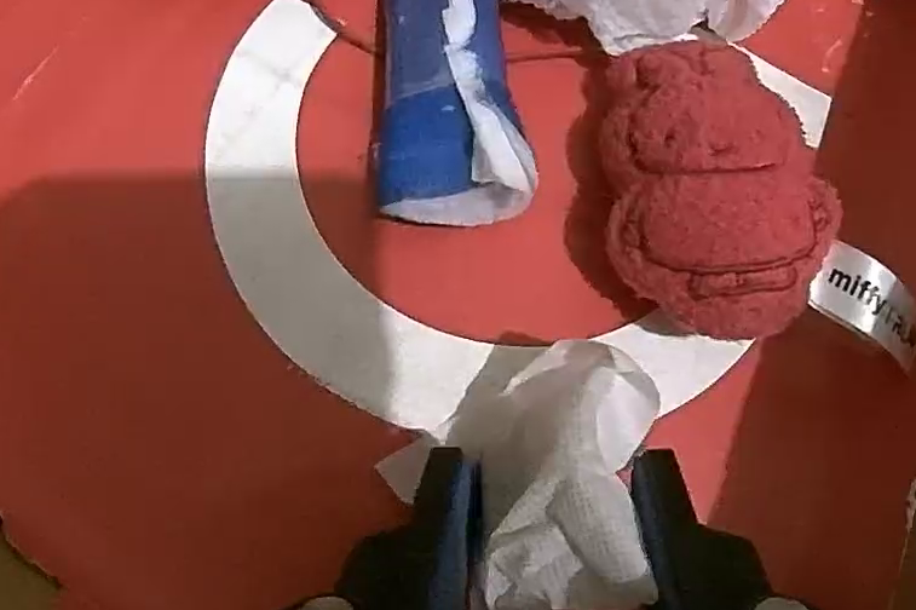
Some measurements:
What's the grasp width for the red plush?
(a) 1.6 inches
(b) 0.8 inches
a
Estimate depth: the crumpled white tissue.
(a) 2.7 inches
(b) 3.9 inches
b
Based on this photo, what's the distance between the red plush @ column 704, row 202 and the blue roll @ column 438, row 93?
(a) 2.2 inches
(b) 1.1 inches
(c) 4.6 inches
a
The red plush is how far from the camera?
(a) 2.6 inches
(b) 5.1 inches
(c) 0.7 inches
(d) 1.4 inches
b
